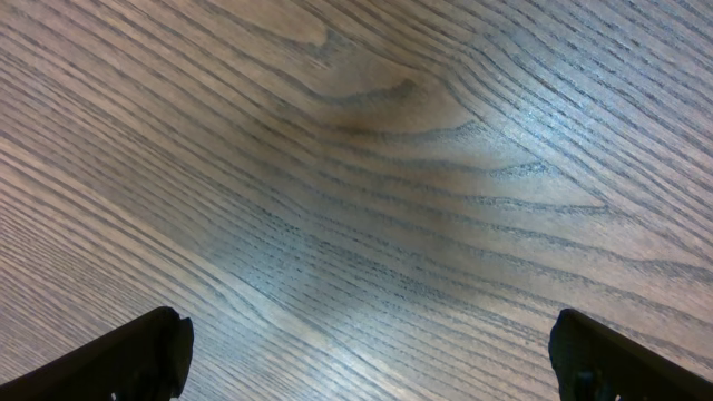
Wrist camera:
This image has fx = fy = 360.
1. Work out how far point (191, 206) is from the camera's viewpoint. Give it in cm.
Close to 16.9 cm.
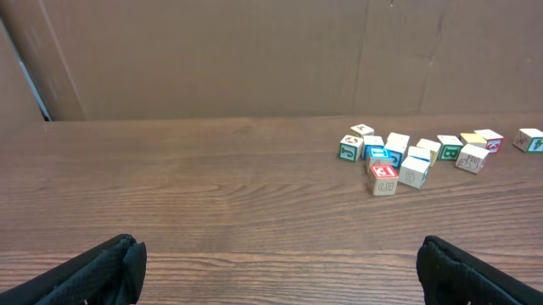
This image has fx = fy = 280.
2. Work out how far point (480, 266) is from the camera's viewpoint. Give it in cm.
Close to 7.0 cm.
